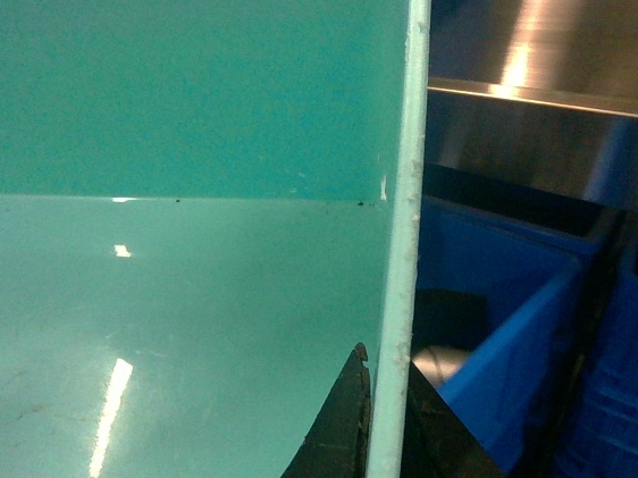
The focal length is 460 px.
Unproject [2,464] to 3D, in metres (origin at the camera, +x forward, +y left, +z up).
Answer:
(0.169, 0.116, -0.083)

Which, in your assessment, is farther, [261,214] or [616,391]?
[616,391]

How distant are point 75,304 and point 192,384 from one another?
6.6 centimetres

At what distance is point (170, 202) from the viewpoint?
20.3 centimetres

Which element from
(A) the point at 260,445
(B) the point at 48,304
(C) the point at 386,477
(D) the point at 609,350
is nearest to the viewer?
(C) the point at 386,477

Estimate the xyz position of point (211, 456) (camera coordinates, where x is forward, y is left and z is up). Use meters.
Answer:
(0.155, 0.037, -0.075)

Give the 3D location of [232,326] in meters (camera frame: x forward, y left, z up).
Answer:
(0.175, 0.033, -0.034)

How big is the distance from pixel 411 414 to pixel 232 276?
0.12 m

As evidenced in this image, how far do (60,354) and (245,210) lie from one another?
94mm

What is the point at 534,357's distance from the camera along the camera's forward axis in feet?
1.71

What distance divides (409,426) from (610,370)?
23.16 inches

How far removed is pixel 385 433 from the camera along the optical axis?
69 mm

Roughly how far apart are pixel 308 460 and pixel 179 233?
0.478ft

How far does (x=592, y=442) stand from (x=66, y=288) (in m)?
0.66

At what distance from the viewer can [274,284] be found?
0.584 ft

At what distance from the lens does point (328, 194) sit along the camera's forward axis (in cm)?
18.2

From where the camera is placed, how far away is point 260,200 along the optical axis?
7.56 inches

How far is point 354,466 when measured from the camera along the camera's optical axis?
2.58 inches

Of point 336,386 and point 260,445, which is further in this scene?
point 260,445

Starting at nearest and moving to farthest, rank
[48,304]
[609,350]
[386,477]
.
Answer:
[386,477]
[48,304]
[609,350]

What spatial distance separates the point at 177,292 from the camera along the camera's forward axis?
185 mm

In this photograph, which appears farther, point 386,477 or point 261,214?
point 261,214

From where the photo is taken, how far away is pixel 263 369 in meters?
0.17
